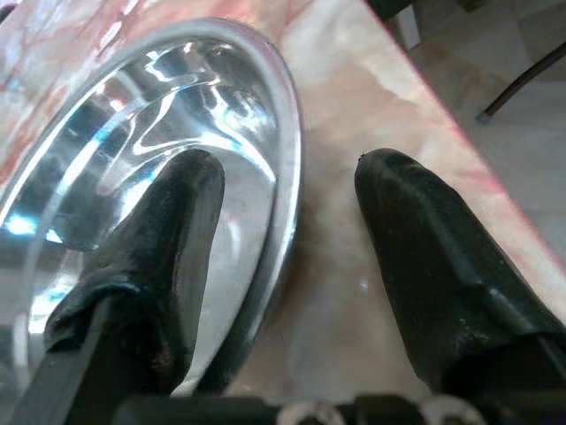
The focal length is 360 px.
Check whether the distance from the camera to the spot at pixel (110, 200) is below 3 inches. Yes or no? no
Q: distance between the spot at pixel (447, 159) and the spot at pixel (285, 129)? I need it in inches. roughly 2.1 inches
Guess how far the spot at pixel (317, 280) is from the lens. I need it in inches. roughly 4.1 inches
Estimate how far from the lens the spot at pixel (309, 315) is. I need it in inches. roughly 4.0 inches
Find the distance between the spot at pixel (373, 312) and the camera. I need it in inches. roughly 3.7 inches
Estimate the distance that separates the spot at pixel (373, 312) and the spot at pixel (317, 280). I need it in inches. roughly 0.7 inches
